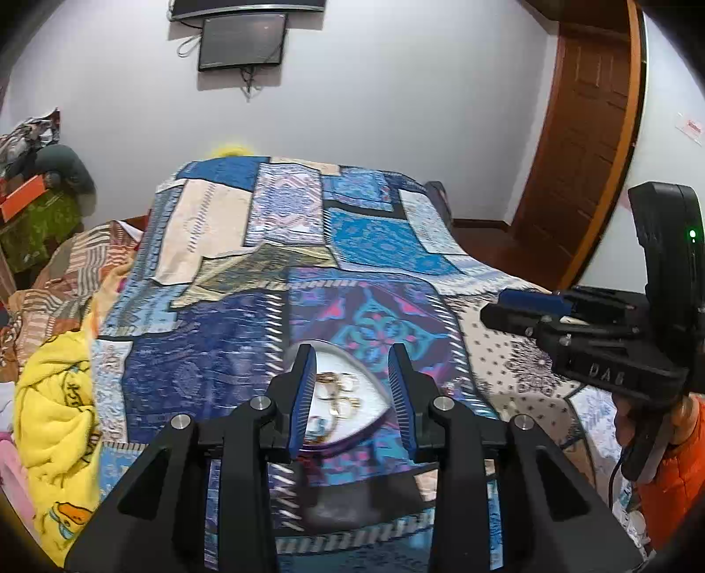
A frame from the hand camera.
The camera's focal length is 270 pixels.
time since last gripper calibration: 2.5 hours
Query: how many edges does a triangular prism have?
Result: a triangular prism has nine edges.
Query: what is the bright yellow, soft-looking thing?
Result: a yellow cloth or blanket
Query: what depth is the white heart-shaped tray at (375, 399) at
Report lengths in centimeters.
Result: Approx. 20.9 centimetres.
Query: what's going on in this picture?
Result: a bedroom seen from a gripper's camera, with a bed under a patchwork cover, a shallow dish of small items on it, and another black gripper held by someone in orange.
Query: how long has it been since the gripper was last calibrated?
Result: it's been 2.5 hours.
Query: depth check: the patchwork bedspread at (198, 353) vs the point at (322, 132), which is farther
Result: The point at (322, 132).
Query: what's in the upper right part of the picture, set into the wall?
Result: it's a brown wooden door.
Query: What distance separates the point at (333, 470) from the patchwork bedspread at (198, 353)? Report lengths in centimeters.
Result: Approx. 16.4 centimetres.
